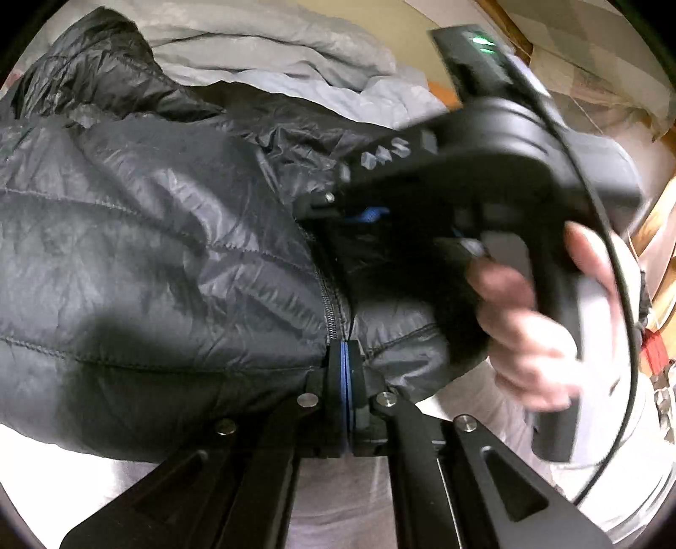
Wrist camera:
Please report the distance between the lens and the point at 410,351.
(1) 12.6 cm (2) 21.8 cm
1
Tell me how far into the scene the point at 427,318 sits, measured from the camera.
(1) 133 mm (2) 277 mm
1
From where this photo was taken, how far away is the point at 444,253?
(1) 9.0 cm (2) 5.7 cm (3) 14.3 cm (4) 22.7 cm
3
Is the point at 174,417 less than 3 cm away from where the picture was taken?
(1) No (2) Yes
1
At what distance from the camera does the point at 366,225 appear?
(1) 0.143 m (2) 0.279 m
1
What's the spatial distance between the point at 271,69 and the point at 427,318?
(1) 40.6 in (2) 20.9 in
2
